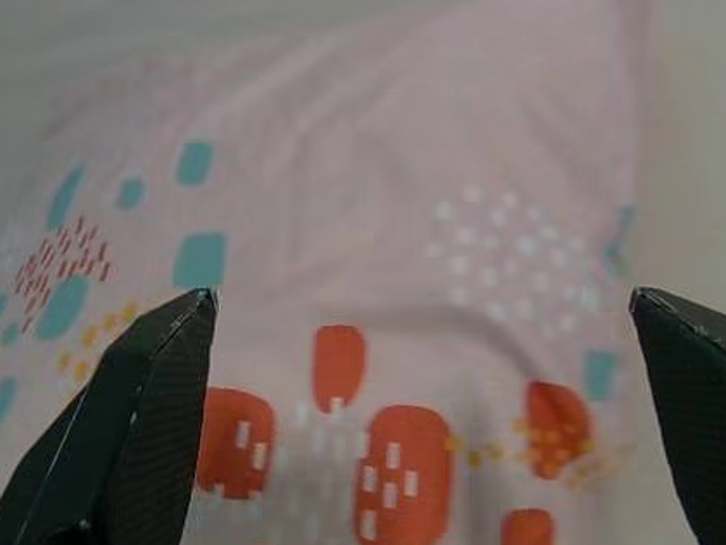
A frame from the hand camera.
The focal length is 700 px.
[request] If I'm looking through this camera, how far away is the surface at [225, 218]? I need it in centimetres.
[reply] approximately 29.0 centimetres
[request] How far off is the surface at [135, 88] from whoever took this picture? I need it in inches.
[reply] approximately 15.3 inches
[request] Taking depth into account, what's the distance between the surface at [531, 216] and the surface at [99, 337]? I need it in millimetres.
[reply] approximately 178 millimetres
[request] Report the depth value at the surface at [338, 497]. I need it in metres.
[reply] approximately 0.228 metres
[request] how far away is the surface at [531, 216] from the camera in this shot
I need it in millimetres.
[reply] approximately 253 millimetres
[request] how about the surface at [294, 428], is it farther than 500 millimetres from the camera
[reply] nope
